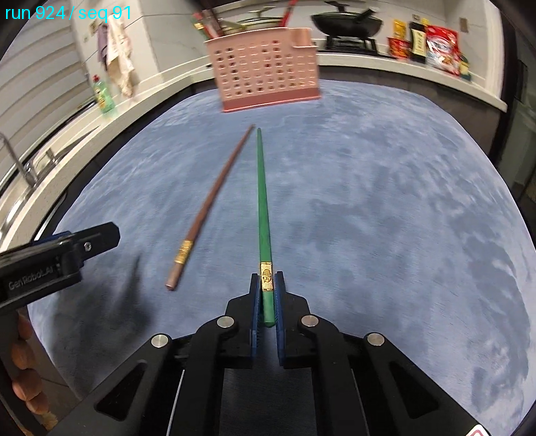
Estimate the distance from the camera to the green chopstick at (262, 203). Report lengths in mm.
Approximately 172 millimetres.
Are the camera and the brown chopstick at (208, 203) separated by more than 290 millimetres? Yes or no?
No.
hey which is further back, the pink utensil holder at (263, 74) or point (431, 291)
The pink utensil holder at (263, 74).
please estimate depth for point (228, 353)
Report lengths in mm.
Approximately 63 millimetres.
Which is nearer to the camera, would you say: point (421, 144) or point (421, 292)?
Point (421, 292).
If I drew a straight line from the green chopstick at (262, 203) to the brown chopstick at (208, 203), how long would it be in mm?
Approximately 48 millimetres.
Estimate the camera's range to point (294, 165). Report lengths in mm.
Approximately 204 millimetres.
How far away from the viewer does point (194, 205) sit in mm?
Approximately 187 millimetres.
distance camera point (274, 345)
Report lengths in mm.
Approximately 102 millimetres.
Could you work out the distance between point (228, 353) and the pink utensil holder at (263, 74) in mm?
Approximately 375 millimetres.
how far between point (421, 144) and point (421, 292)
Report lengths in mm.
Approximately 205 millimetres.
